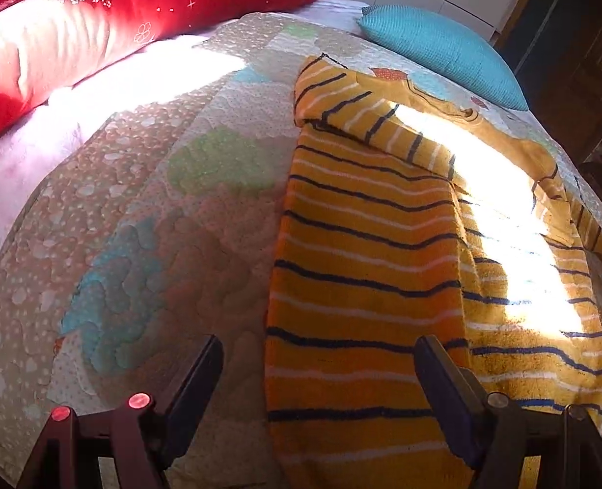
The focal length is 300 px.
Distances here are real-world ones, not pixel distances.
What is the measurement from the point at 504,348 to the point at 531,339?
0.026 metres

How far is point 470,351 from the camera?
0.147m

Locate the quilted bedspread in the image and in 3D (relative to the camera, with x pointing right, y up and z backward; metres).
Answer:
[125,233], at (-0.111, 0.008, -0.169)

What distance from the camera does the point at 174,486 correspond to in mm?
99

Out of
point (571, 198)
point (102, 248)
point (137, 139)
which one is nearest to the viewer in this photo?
point (102, 248)

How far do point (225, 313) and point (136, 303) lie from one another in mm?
50

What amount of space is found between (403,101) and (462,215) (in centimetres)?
22.4

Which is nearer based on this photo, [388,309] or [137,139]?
[388,309]

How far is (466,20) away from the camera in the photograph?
141.0cm

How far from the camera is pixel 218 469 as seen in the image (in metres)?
0.108

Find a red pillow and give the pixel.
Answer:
[76,17]

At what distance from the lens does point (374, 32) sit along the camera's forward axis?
0.490m

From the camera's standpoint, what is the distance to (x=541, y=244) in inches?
9.94

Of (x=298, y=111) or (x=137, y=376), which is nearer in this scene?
(x=137, y=376)

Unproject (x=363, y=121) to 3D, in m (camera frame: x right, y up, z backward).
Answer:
(0.060, 0.123, -0.277)

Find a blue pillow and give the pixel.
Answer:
(440, 51)

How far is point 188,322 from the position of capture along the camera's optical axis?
0.478 feet

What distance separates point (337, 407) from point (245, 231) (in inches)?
4.71

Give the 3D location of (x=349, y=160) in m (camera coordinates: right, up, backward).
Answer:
(0.042, 0.074, -0.256)

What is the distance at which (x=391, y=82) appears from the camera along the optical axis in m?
0.410
